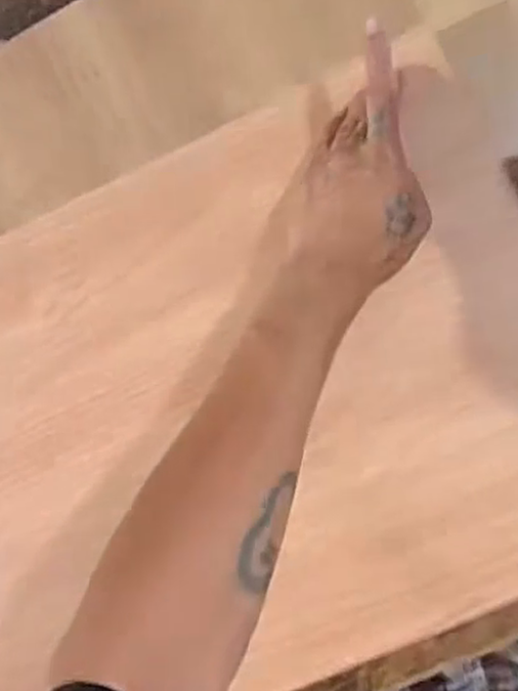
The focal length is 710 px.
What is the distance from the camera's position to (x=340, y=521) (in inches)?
20.34

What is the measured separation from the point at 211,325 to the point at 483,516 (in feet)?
0.759

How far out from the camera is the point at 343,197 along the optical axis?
42.1 cm

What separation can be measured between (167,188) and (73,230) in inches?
3.10

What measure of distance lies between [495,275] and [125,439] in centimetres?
29.2

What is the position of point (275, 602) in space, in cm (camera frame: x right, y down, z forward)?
(1.1, 17.8, 50.8)

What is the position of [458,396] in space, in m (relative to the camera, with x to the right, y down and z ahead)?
(0.137, 0.035, 0.503)

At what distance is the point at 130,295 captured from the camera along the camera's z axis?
0.534 metres

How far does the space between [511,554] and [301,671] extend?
0.162 meters

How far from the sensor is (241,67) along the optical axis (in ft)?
1.837

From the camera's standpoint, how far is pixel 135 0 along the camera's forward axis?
1.822 ft

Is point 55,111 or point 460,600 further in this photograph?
point 55,111

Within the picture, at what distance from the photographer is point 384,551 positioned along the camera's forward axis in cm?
51.2

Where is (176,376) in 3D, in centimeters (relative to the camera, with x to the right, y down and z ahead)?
(-6.3, 2.3, 53.7)

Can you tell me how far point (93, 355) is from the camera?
1.761ft

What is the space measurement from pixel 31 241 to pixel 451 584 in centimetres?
39.0

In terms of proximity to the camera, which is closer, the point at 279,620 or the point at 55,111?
the point at 279,620

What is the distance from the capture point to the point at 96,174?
56.3 cm

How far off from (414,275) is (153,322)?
0.195m

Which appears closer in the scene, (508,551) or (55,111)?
(508,551)

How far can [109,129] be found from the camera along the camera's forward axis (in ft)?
1.841
